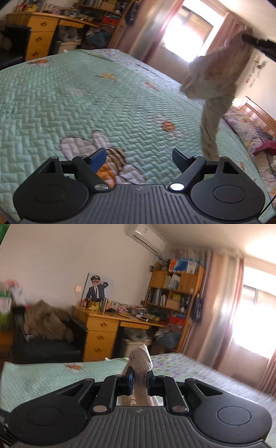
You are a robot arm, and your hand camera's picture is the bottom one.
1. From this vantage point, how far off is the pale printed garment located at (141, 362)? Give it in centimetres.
12.2 cm, roughly.
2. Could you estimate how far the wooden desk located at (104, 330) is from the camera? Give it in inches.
Roughly 60.8 in.
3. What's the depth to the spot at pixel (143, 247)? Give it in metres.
2.212 m from the camera.
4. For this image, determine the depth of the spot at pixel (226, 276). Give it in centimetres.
It's about 188.5 cm away.
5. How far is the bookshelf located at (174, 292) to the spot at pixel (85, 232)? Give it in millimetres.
About 1856 mm.
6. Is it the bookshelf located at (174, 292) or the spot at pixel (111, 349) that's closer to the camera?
That's the spot at pixel (111, 349).
